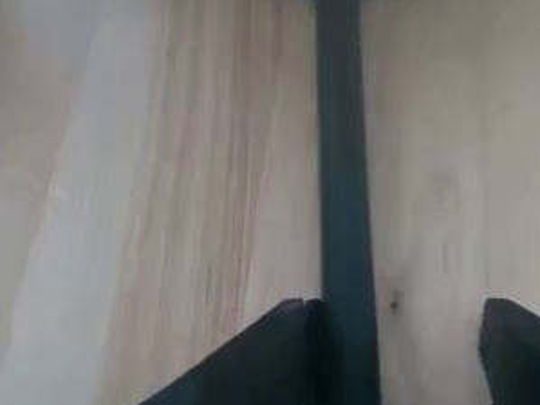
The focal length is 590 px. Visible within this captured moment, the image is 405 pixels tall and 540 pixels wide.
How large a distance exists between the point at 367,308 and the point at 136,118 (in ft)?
0.175

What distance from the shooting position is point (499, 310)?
3.54 inches

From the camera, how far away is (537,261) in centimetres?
8.7

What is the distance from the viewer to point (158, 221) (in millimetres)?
100

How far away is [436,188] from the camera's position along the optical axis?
0.094 metres

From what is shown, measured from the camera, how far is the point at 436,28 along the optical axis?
10.4 cm

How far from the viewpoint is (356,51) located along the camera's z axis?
0.104 m

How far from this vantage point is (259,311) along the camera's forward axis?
9.3 centimetres

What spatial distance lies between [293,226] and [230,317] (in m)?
0.018

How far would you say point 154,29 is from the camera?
0.379ft

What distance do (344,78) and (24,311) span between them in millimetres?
66

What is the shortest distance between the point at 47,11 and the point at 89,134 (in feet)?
0.100

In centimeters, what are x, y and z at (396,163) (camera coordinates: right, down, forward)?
(2.1, -0.6, 9.7)

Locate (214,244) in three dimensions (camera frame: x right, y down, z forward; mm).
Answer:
(-9, 7, 98)

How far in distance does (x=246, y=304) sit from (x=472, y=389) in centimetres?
3.7

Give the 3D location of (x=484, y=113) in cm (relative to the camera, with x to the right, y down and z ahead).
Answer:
(3.7, -1.5, 9.7)

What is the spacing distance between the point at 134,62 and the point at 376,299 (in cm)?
6.3

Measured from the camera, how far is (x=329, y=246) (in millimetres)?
91
